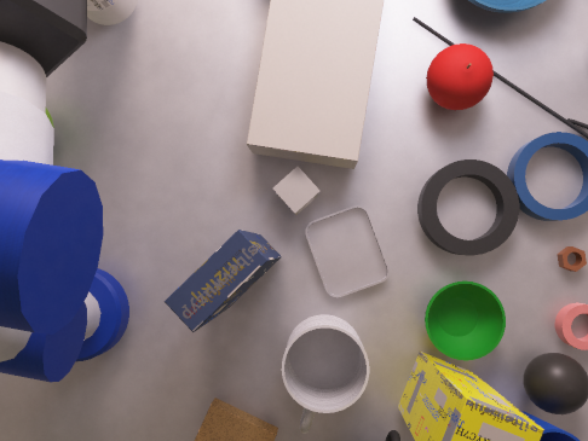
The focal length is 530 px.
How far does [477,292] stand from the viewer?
612 mm

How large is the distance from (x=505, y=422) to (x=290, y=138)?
35.0 centimetres

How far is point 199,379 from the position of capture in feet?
2.090

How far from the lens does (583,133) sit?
0.627m

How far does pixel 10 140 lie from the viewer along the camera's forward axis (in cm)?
26.9

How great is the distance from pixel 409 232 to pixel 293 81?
0.732ft

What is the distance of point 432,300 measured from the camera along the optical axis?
595 millimetres

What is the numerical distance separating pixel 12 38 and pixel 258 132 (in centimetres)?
31.5

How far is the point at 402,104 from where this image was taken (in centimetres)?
64.3

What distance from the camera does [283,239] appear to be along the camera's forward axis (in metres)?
0.641

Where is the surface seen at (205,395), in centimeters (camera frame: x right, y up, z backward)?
(-10.8, -21.4, -63.6)

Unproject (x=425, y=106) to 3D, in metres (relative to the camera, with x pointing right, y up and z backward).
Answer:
(0.158, 0.136, -0.642)

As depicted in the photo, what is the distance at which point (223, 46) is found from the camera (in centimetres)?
65.7

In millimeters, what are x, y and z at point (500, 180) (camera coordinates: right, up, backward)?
(236, 46, -610)

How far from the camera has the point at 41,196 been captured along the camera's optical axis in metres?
0.235
